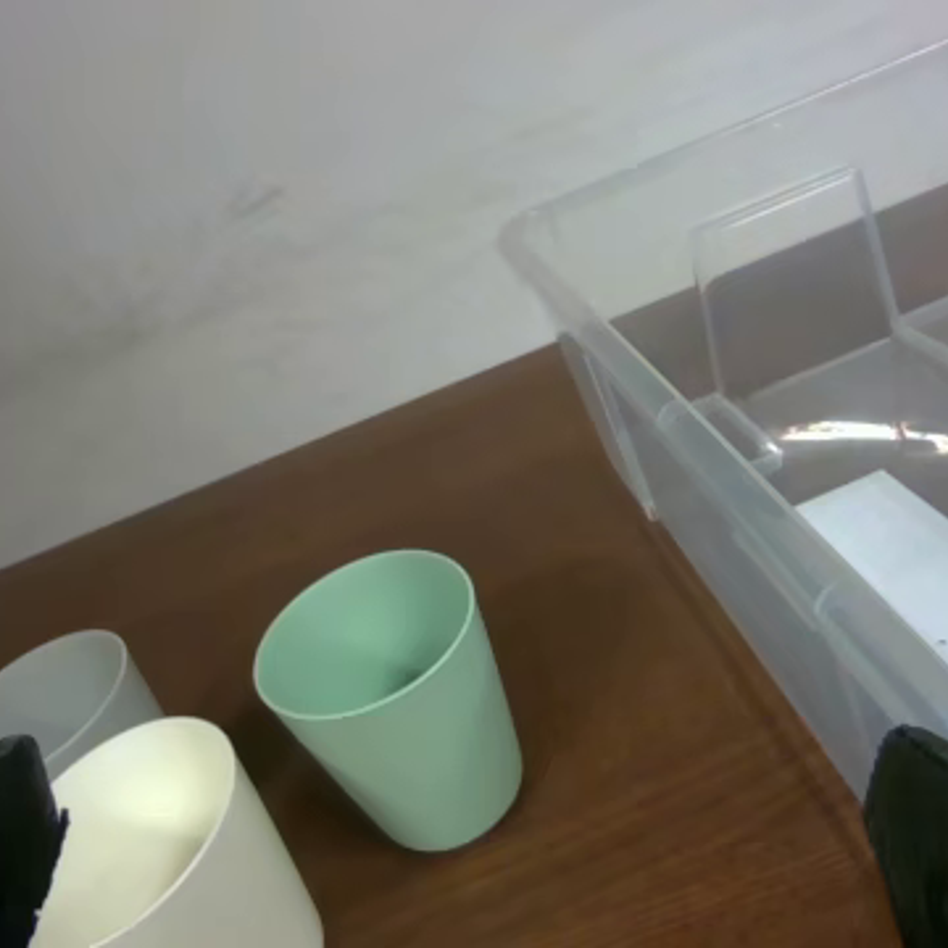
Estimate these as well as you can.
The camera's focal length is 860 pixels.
Would you need to slide right to line up with the white cup near [143, 859]? Write 1 for yes and 0 for no.
0
Would you need to slide right to line up with the green cup near [412, 749]? Write 1 for yes and 0 for no.
0
Along the approach direction, how far is the white cup near [143, 859] past the fingertips? [cm]
roughly 12.7 cm
